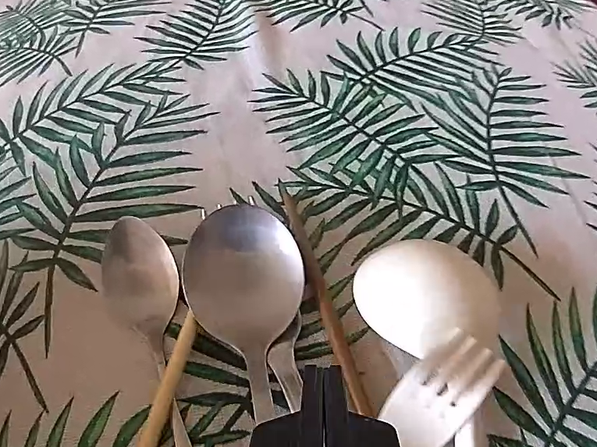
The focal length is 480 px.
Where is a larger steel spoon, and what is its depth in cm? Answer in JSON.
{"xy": [244, 269], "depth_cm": 16.4}
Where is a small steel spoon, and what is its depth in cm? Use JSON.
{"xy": [139, 277], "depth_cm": 16.9}
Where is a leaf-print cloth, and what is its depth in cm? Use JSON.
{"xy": [403, 82], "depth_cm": 25.8}
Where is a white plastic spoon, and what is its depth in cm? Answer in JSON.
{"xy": [426, 296], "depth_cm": 15.5}
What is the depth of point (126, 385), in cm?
15.3
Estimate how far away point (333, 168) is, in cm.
21.5
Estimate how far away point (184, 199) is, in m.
0.20
